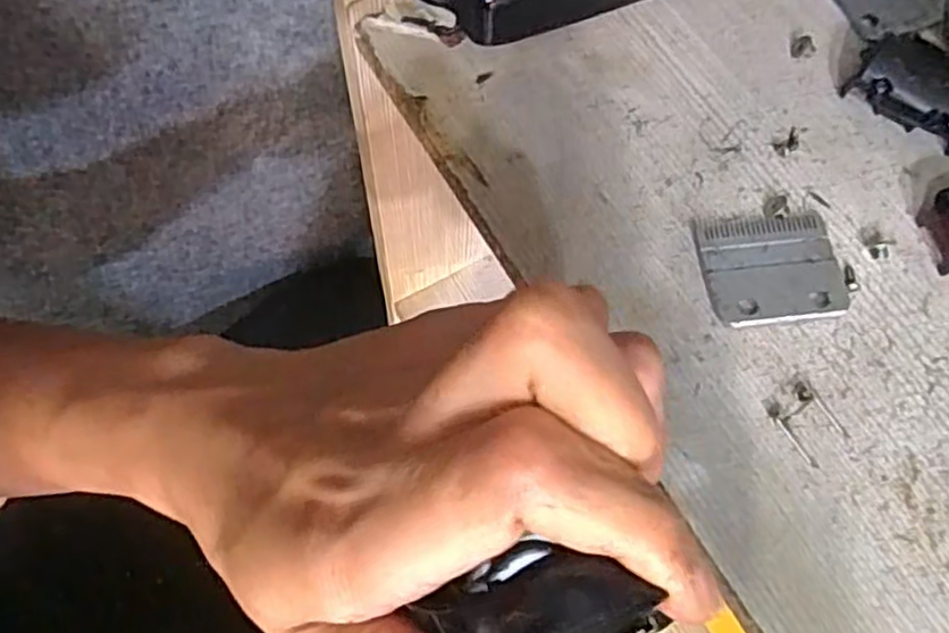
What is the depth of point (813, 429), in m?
0.242
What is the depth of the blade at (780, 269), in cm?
26.6
